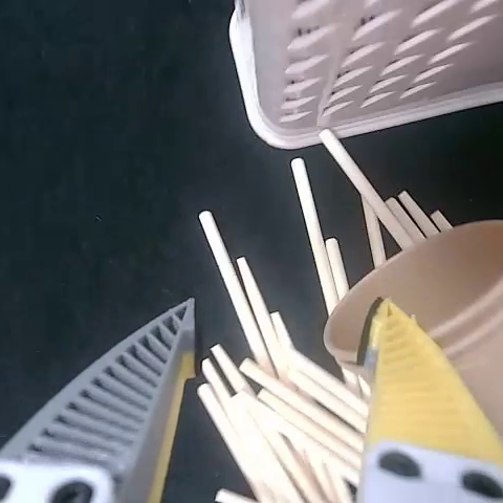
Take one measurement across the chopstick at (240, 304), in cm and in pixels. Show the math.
Real span ≈ 7.0 cm
Opposite edges: (203, 211), (261, 357)
Span in the image = √((261 - 203)² + (357 - 211)²) = 157 px
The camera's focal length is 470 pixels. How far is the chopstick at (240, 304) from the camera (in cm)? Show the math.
Distance = focal length · real span / span in the image = 470 · 7.0 / 157 = 21.0 cm
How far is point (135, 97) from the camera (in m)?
0.216
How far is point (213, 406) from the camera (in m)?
0.208
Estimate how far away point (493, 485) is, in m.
0.074
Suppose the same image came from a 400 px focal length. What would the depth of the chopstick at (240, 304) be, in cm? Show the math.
Distance = focal length · real span / span in the image = 400 · 7.0 / 157 = 17.8 cm
